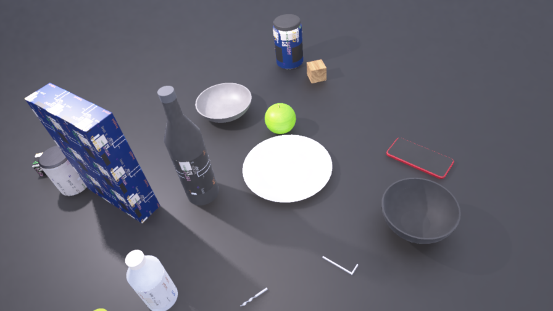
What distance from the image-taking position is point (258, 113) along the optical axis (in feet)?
3.629

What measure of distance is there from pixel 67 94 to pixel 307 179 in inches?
21.01

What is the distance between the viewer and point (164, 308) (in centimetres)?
73.1

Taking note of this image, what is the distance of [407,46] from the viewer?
1269 millimetres

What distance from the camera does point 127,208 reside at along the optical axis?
0.869 metres

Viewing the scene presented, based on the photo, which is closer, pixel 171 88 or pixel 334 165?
pixel 171 88

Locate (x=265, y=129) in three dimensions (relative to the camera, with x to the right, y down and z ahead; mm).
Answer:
(-29, -69, 1058)

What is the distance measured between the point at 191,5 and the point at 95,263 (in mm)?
1161

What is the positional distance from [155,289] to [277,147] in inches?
18.04

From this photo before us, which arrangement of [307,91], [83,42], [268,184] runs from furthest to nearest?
[83,42], [307,91], [268,184]

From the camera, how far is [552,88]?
3.502 feet

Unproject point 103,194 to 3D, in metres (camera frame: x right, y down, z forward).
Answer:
(-0.403, 0.090, 0.909)

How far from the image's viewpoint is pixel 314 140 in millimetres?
987

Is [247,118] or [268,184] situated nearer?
[268,184]

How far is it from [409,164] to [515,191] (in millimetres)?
226

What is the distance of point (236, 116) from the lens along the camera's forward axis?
1.049m

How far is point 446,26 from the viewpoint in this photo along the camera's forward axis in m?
1.332
